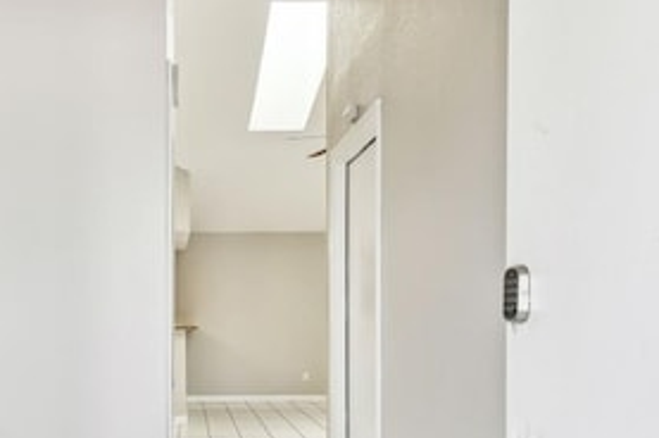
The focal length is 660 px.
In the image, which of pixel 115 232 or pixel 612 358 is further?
pixel 115 232

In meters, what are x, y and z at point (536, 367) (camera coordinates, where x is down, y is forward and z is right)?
(0.22, 1.04, 0.29)

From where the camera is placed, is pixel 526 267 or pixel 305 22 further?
pixel 305 22

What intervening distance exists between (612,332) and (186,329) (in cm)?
756

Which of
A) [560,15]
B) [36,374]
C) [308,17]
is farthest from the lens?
[308,17]

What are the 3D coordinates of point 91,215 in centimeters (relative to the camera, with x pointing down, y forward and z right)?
(-2, 216, -81)

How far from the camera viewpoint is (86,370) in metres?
2.09

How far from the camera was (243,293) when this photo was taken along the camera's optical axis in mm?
9368

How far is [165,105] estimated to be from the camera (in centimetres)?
227

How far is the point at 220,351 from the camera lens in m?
9.16

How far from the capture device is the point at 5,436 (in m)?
1.98

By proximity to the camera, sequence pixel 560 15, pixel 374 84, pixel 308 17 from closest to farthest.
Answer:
1. pixel 560 15
2. pixel 374 84
3. pixel 308 17

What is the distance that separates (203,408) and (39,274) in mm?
6751

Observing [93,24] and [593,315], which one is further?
[93,24]

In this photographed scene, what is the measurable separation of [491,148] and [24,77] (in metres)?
1.49

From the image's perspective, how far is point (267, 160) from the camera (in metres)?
7.50

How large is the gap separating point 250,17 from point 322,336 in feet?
18.6

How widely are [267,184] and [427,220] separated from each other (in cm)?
578

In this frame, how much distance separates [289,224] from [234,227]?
0.75 meters

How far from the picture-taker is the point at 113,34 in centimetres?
226

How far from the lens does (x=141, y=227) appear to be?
7.21ft

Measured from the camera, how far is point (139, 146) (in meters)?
2.23

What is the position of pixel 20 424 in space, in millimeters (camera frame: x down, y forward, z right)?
(684, 1999, -1030)
